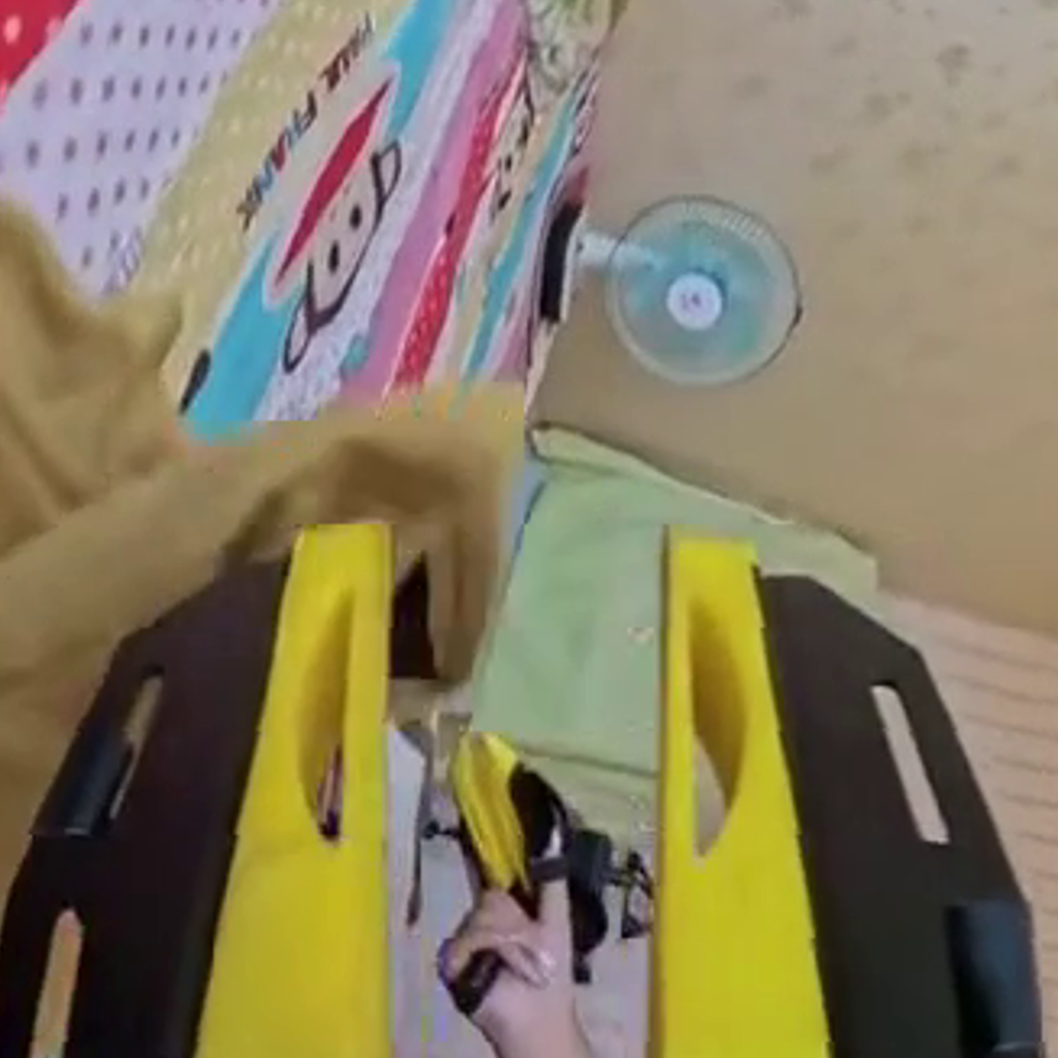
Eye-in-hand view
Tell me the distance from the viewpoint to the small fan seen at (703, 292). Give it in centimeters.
around 142.6 cm
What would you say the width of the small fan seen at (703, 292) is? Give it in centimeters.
around 30.8 cm
